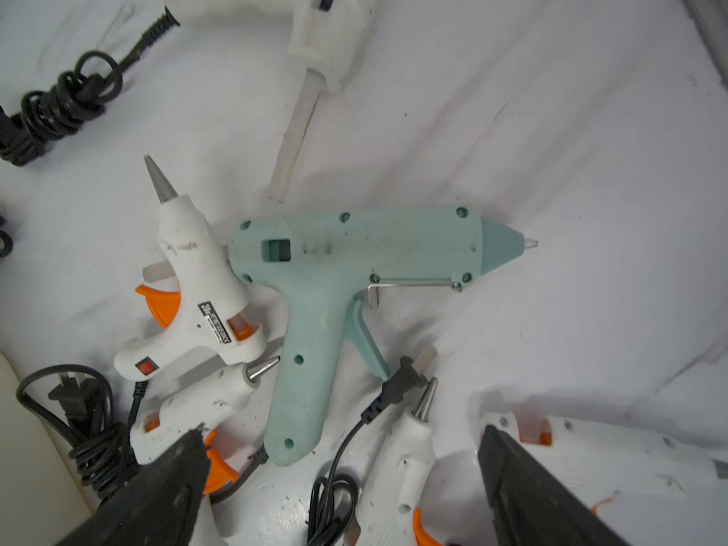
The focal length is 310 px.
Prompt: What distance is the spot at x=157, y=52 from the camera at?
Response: Around 0.219 metres

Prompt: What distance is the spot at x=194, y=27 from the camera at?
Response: Around 0.207 metres

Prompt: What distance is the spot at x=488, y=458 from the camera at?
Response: Around 0.098 metres

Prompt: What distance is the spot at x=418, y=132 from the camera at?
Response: Around 0.192 metres

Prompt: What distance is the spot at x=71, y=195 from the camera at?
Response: Around 0.231 metres

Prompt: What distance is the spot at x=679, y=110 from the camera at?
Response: Around 0.174 metres

